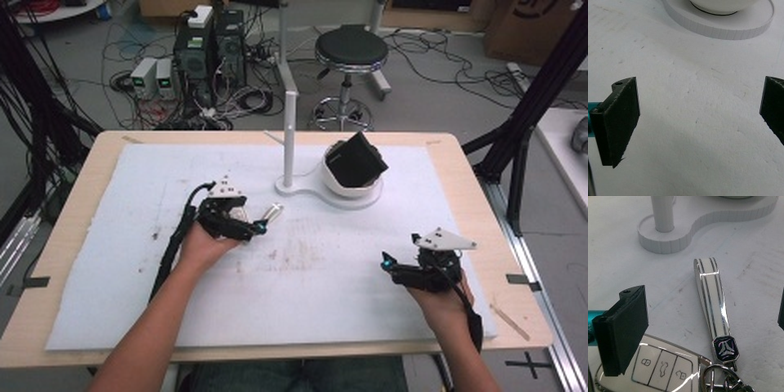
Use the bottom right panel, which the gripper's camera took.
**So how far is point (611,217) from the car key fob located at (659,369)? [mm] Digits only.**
204

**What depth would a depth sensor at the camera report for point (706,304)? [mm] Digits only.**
135

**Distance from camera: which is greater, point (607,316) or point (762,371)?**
point (762,371)

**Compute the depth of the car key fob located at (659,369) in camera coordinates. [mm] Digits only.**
101

